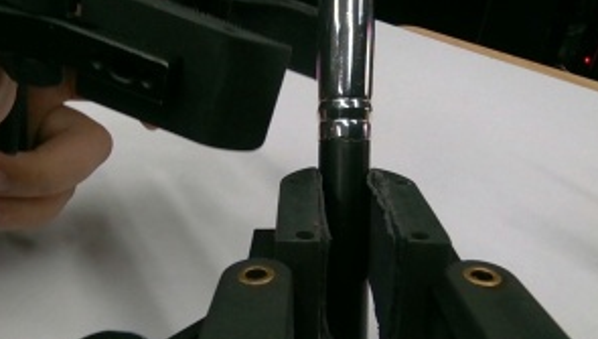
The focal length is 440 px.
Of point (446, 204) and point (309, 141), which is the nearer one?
point (446, 204)

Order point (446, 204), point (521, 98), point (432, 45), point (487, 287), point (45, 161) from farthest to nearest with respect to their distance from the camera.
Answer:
1. point (432, 45)
2. point (521, 98)
3. point (446, 204)
4. point (45, 161)
5. point (487, 287)

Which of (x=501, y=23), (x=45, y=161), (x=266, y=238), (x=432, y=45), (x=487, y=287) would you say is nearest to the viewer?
(x=487, y=287)

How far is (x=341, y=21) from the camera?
0.288ft

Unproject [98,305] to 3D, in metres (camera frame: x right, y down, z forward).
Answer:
(-0.078, 0.053, 0.169)

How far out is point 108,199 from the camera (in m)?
0.228

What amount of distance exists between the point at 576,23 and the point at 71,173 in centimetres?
202.6

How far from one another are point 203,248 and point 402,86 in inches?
9.80

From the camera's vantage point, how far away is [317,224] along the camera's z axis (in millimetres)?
76

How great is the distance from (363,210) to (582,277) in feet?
0.505

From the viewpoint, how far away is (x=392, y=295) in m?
0.073

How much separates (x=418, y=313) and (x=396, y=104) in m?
0.289

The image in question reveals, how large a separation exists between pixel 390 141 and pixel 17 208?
0.213m

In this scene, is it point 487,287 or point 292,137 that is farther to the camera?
point 292,137

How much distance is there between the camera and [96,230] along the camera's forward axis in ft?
0.678

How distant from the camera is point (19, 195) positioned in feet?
0.536

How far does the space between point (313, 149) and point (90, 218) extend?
0.134 m

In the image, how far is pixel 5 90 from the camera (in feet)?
0.434

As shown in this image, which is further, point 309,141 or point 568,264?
point 309,141

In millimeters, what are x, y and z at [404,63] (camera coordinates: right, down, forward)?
(103, -103, 434)

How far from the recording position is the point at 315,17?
15.5cm

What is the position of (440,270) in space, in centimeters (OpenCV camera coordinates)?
(2.3, 1.7, 7.1)

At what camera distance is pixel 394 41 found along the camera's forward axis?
1.625 ft
